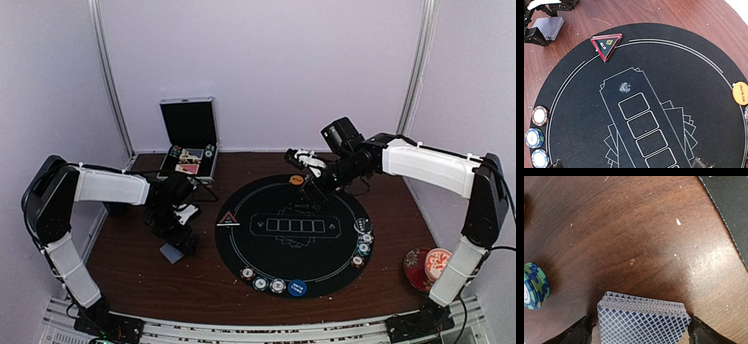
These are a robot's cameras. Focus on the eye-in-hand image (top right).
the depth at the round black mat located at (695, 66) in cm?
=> 27.9 centimeters
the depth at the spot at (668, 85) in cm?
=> 26.7 centimeters
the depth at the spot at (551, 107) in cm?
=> 25.6 centimeters
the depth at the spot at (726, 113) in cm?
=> 24.8 centimeters
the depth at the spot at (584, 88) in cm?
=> 26.7 centimeters
